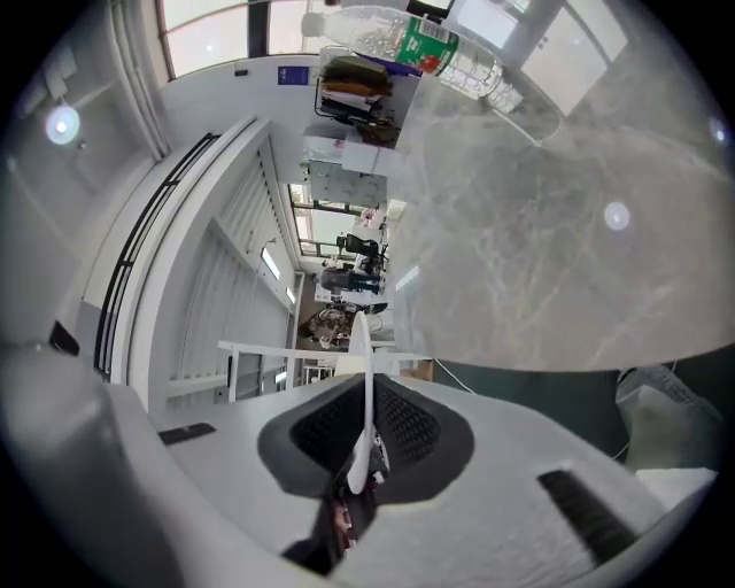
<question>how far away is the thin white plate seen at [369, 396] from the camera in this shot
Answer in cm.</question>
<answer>About 9.8 centimetres</answer>
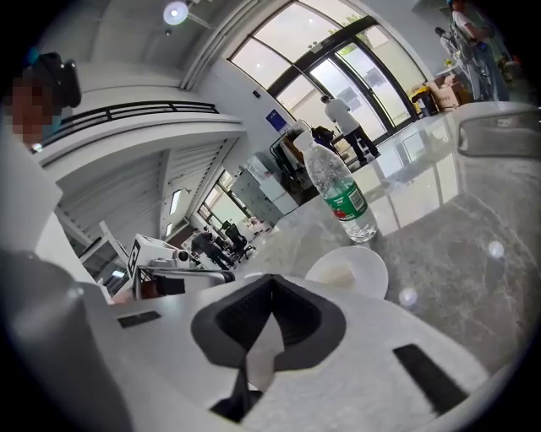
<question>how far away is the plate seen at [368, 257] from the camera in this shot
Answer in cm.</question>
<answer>About 18.4 centimetres</answer>
